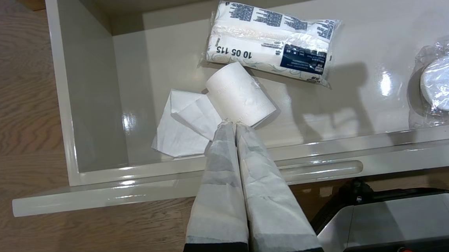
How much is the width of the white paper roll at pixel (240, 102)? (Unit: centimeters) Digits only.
7.8
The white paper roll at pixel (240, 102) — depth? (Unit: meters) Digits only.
0.391
